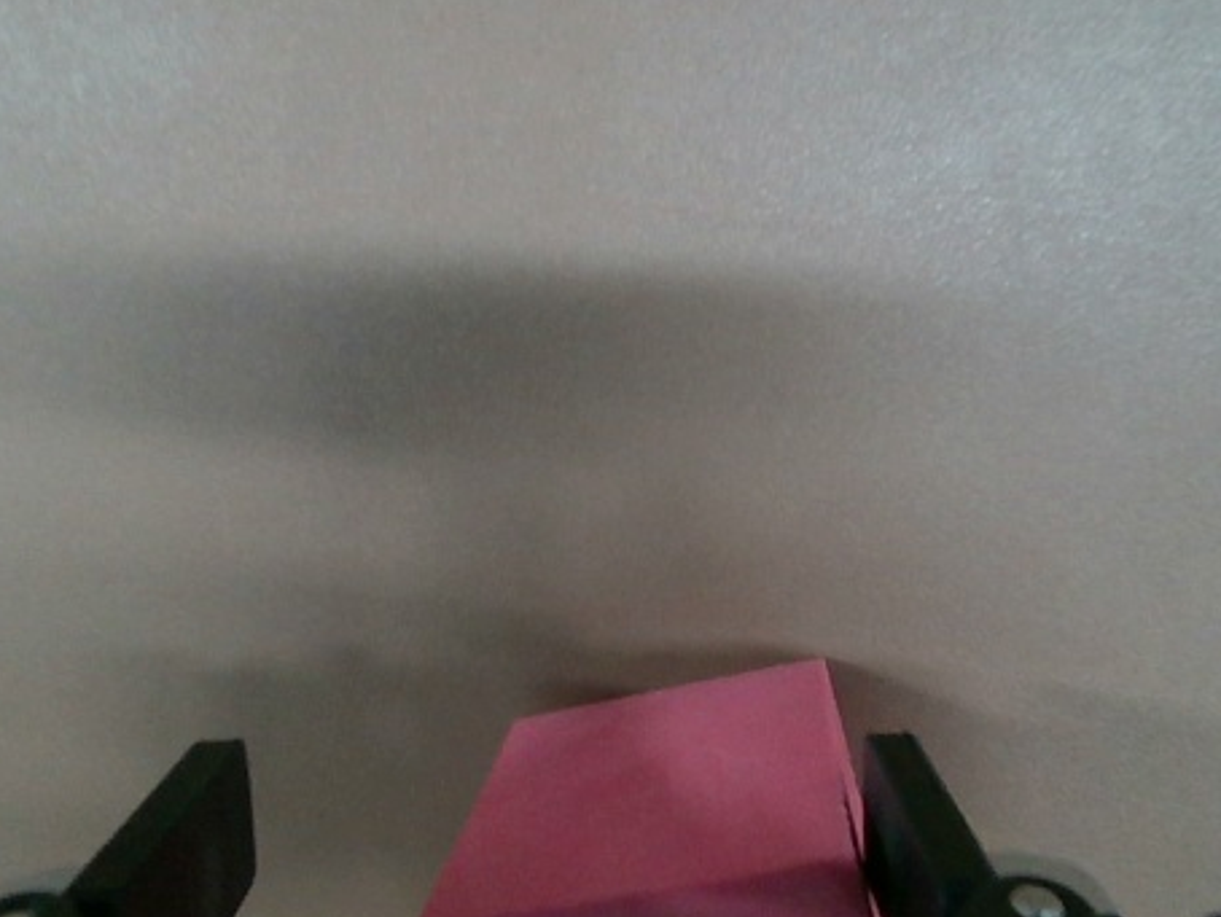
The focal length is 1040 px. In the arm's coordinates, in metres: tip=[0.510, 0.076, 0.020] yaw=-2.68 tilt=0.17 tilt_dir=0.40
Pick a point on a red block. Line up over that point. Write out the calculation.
Red block: pixel (662, 859)
Spot straight below the gripper: (559, 754)
Error right in the picture ≈ 0.020 m
Error up in the picture ≈ -0.001 m
Picture right, in the arm's axes = (cos(yaw), sin(yaw)) = (cos(-2.68), sin(-2.68)) = (-0.895, -0.445)
Picture up, in the arm's axes = (-sin(yaw), cos(yaw)) = (0.445, -0.895)
Move = error right × picture right + error up × picture up = 0.020 × (-0.895, -0.445) + (-0.001) × (0.445, -0.895) = (-0.018, -0.008) m
Goal = tip + move = (0.510, 0.076) + (-0.018, -0.008) = (0.492, 0.068) m
Length of the move = √((-0.018)² + (-0.008)²) = 0.01970 m
Lined up already (within 0.02 m)? 0.01970 < 0.02, so yes
